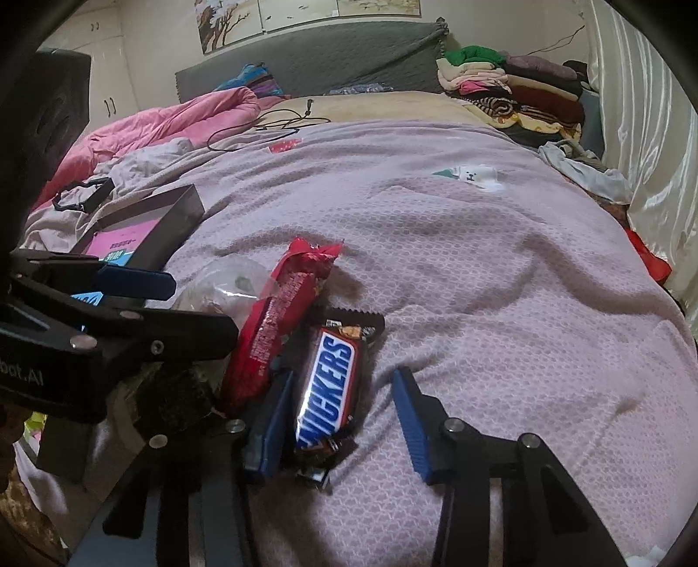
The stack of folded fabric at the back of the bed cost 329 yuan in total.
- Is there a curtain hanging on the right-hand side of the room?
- Yes, there is.
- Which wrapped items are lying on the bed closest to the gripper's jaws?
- A Snickers bar and a red packet
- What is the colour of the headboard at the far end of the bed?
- Grey
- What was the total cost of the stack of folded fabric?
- 329 yuan
- Depth estimate for the surface at x=189, y=449, please. Reply in plain English.
- 6.2cm from the camera.
